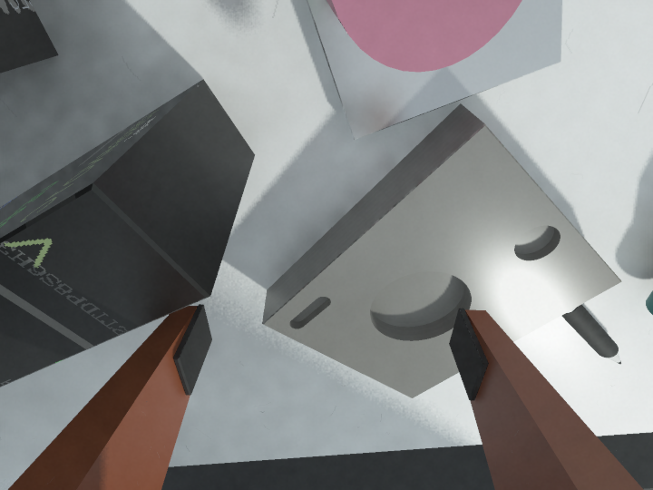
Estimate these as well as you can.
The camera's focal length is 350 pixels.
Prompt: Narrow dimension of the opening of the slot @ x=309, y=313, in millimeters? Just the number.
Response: 8

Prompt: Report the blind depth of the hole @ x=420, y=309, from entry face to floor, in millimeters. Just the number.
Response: 10

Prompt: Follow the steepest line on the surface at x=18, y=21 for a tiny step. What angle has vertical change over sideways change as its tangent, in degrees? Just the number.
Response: 90

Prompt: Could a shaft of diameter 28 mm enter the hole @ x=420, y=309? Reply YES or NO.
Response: YES.

